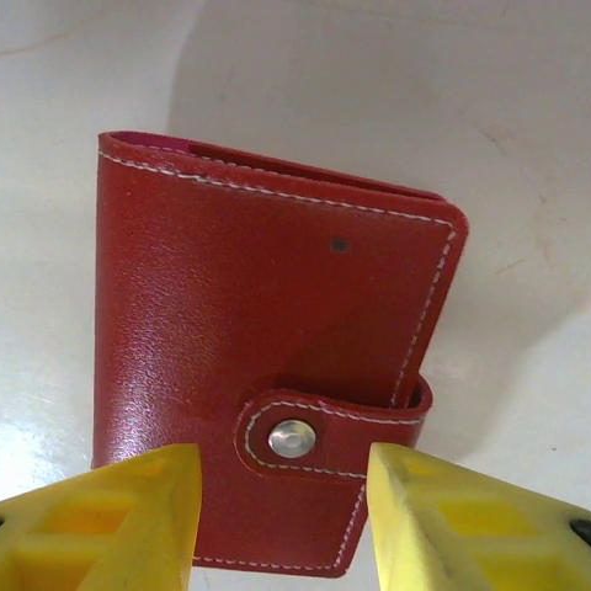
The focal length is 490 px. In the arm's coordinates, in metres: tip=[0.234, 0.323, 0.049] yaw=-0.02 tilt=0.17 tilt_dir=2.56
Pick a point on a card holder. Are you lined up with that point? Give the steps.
Card holder: pixel (257, 345)
Where the gripper would land: (290, 441)
Offset right in the picture ~ -0.007 m
Offset up in the picture ~ 0.021 m
Picture right, in the arm's axes = (cos(yaw), sin(yaw)) = (cos(-0.02), sin(-0.02)) = (1.000, -0.020)
Picture up, in the arm's axes = (-sin(yaw), cos(yaw)) = (0.020, 1.000)
Move = offset right * picture right + offset up * picture up = -0.007 * (1.000, -0.020) + 0.021 * (0.020, 1.000) = (-0.007, 0.021) m
Goal = tip + move = (0.234, 0.323) + (-0.007, 0.021) = (0.227, 0.344) m
Distance to move = sqrt((-0.007)**2 + 0.021**2) = 0.022 m
Lined up (within 0.02 m)? 0.022 >= 0.02, so no
